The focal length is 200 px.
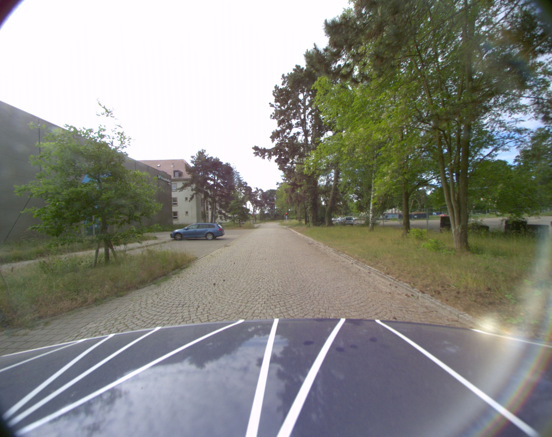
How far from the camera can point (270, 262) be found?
7687 millimetres

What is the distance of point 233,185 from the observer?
46.9 metres

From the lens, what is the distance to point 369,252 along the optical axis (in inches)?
301

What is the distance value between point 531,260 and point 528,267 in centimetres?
155

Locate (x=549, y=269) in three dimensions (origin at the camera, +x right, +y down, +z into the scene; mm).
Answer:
(6119, 1142, 4371)

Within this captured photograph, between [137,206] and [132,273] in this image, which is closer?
[132,273]

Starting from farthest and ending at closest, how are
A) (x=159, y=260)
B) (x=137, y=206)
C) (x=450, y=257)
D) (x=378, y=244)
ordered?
(x=378, y=244)
(x=159, y=260)
(x=137, y=206)
(x=450, y=257)

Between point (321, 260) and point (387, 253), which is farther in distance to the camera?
point (321, 260)

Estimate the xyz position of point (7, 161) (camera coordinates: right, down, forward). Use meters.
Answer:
(-18.72, -3.94, 13.78)

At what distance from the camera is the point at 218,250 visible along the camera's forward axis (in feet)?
39.2

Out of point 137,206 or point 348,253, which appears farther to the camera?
point 348,253

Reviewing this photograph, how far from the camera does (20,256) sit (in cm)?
846

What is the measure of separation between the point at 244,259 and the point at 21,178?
62.1ft

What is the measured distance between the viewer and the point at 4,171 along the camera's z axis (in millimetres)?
13603

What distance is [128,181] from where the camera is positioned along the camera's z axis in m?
7.34

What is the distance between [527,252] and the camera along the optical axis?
20.5 ft

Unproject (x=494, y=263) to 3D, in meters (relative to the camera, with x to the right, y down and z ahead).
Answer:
(5.85, 1.21, 5.24)

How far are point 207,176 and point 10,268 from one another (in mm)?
43507

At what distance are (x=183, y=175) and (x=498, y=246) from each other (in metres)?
53.8

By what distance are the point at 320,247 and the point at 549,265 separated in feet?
25.0

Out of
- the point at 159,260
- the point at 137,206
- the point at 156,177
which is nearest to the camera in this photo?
the point at 137,206

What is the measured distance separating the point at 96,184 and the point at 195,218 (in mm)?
43725

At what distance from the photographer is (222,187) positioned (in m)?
43.8
